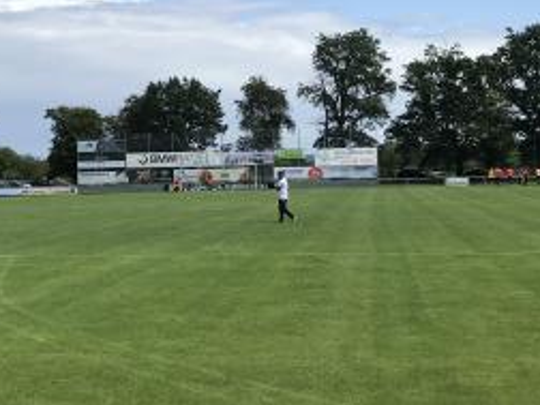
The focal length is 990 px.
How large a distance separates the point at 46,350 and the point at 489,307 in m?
6.31

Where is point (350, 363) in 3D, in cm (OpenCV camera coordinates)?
(81, 164, 1034)

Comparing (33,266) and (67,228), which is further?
(67,228)

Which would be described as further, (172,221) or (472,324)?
(172,221)

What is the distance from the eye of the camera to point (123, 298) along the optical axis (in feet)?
50.3

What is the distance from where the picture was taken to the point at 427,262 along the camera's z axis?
67.1 feet

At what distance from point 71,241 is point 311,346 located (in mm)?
17526

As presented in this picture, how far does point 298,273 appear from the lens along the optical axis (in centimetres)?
1875

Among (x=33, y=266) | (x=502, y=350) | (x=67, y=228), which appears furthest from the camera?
(x=67, y=228)

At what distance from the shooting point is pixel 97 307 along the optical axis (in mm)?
14470

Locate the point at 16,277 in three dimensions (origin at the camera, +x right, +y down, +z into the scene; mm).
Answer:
(-4830, 1437, 18582)

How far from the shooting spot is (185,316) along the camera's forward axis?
1357cm

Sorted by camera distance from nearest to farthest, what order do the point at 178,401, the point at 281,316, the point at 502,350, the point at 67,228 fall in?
the point at 178,401 < the point at 502,350 < the point at 281,316 < the point at 67,228

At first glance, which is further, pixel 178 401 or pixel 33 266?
pixel 33 266

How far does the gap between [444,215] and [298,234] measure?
11.0 metres

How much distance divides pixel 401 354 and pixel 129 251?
1383cm

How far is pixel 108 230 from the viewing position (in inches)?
1283

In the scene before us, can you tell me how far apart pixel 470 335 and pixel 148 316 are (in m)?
4.29

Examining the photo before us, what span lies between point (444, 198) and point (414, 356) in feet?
161

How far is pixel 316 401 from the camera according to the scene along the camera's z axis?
8.69m

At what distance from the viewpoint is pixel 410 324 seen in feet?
41.9

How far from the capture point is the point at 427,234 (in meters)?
28.2

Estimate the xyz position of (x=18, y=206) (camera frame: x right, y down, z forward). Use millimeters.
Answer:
(-16043, 297, 62208)
